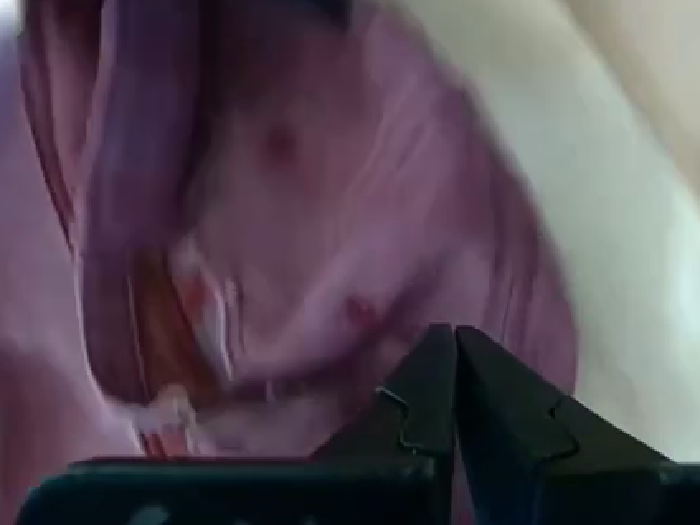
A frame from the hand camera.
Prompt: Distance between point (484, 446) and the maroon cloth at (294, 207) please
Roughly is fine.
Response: approx. 12cm

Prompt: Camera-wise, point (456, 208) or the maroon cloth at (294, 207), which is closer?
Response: point (456, 208)

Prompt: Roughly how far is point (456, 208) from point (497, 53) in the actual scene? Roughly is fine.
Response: approx. 5cm

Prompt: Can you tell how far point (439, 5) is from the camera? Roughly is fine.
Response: approx. 17cm

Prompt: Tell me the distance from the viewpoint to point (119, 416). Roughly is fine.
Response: approx. 20cm

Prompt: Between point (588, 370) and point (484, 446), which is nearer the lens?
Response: point (484, 446)

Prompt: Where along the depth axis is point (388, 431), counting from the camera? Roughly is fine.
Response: approx. 6cm

